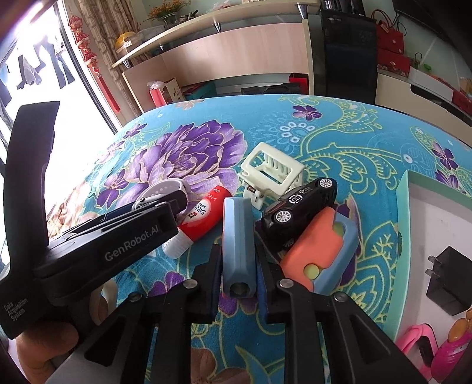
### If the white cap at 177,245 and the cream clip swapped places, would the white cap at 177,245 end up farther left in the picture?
No.

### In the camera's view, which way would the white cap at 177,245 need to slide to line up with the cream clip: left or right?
Right.

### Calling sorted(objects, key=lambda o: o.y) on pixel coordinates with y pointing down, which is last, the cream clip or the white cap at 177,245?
The white cap.

